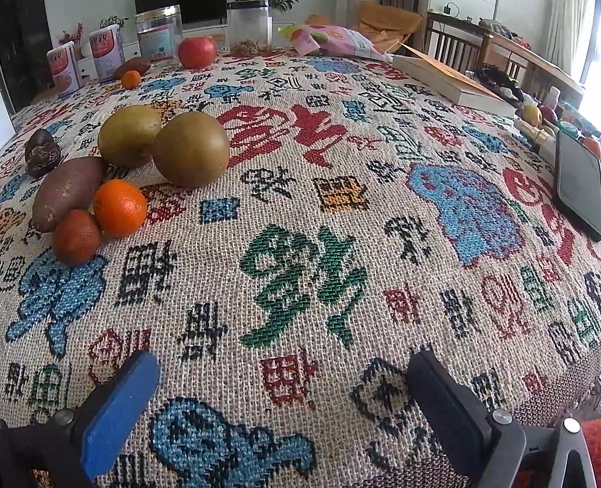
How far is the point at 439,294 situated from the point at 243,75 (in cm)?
38.3

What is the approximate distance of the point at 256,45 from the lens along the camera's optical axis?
453 millimetres

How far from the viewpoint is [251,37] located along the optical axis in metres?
0.445

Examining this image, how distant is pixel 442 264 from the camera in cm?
14.5

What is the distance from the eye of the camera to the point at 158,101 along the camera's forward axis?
0.989 ft

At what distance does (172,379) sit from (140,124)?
0.169 meters

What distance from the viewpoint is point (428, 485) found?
7.5cm

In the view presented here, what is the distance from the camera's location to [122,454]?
73mm

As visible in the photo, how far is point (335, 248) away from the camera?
0.485 feet

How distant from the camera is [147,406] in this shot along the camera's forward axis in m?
0.089

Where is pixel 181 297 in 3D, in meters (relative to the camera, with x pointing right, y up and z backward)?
(-0.054, -0.024, -0.124)

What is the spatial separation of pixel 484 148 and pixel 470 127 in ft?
0.171

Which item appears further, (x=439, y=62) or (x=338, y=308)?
(x=439, y=62)

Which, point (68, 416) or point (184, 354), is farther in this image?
point (184, 354)

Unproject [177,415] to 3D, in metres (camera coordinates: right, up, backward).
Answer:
(-0.045, -0.063, -0.089)

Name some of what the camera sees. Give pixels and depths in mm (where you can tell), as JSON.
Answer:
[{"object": "woven patterned cloth", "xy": [301, 275], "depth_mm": 136}, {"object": "phone", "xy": [581, 184]}, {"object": "book", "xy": [454, 83], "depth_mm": 345}]

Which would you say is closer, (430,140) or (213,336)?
(213,336)

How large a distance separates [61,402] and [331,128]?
268mm
